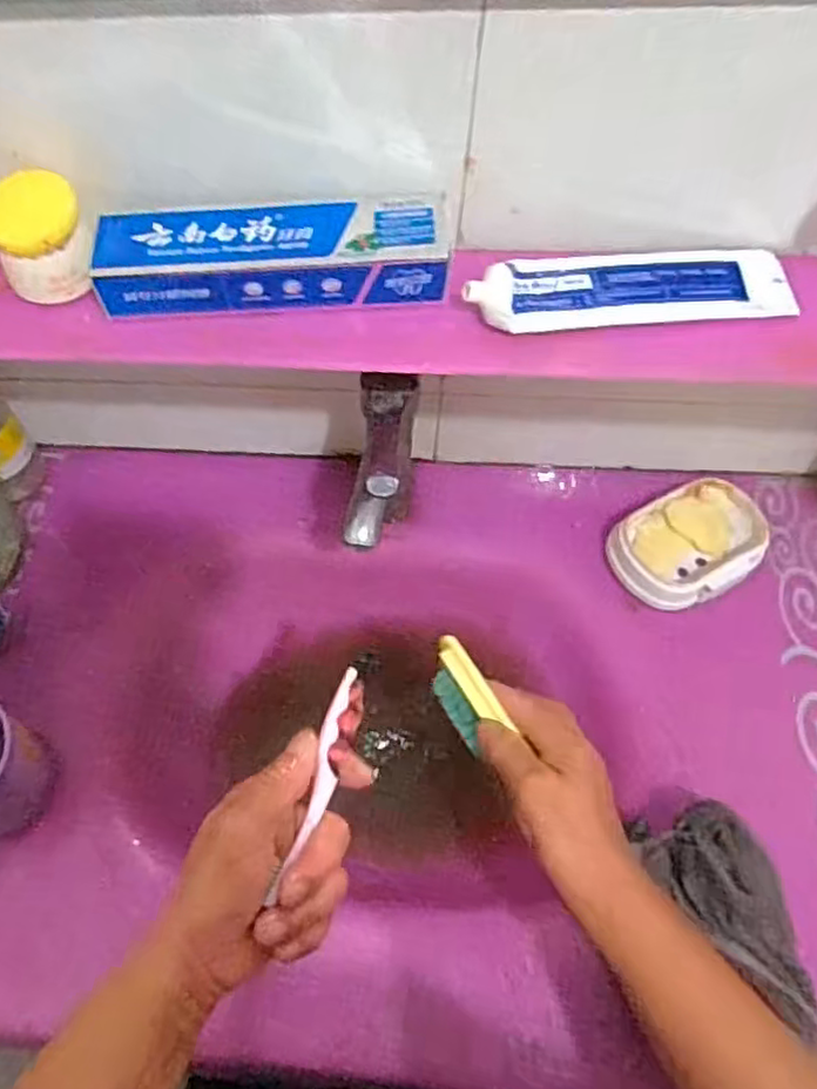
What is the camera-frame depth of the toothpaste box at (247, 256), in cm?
45.3
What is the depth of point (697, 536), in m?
0.615
